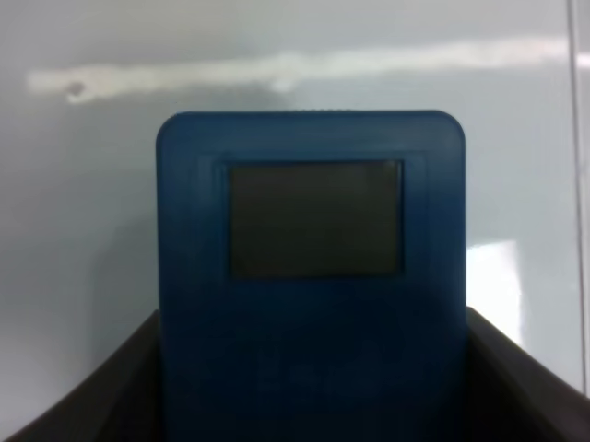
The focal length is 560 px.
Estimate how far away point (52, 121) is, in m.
0.160
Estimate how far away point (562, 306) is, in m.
0.182
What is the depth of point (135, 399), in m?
0.097
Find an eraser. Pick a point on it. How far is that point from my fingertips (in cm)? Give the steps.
Where the fingertips would meet: pixel (308, 361), depth ≈ 12.0 cm
Eraser: pixel (309, 212), depth ≈ 10.5 cm
Forward = object depth - fingertip depth = 10.5 - 12.0 = -1.5 cm
Right of the fingertips ≈ 0.0 cm
Down from the fingertips ≈ -3.2 cm
Distance = √(forward² + right² + down²) = √((-1.5)² + 0.0² + (-3.2)²) = 3.5 cm
